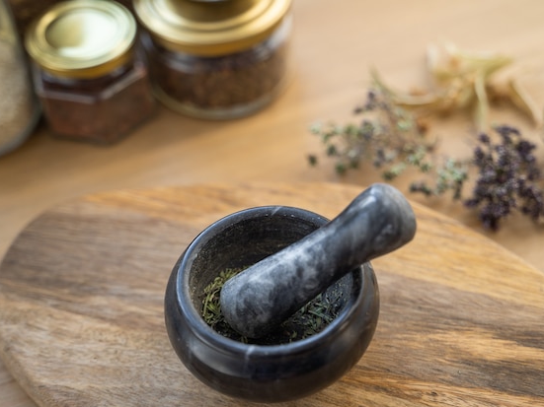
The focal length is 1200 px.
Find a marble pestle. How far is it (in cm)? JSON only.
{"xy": [317, 260], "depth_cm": 55.8}
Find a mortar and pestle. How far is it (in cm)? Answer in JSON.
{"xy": [283, 291], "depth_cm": 57.0}
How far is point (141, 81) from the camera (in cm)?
77.6
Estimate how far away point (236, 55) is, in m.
0.77
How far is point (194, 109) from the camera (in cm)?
80.2
